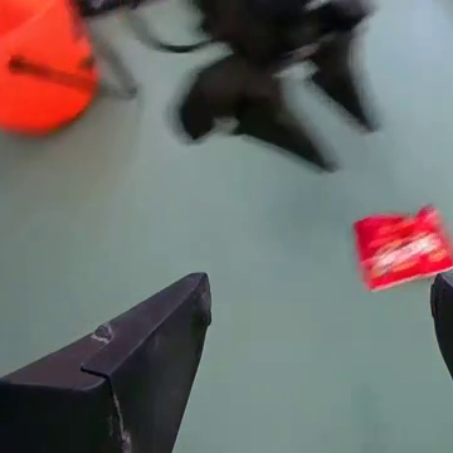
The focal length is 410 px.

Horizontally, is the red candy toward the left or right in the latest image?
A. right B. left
A.

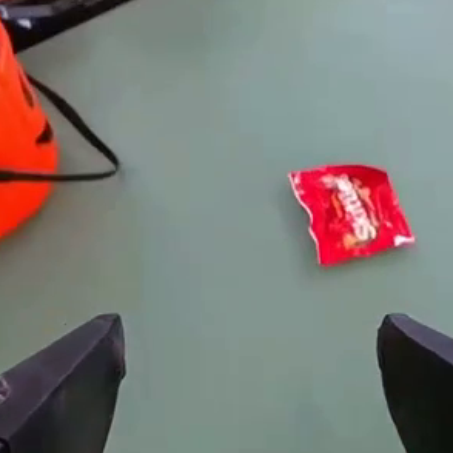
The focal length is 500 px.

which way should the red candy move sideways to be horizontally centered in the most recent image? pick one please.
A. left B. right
A.

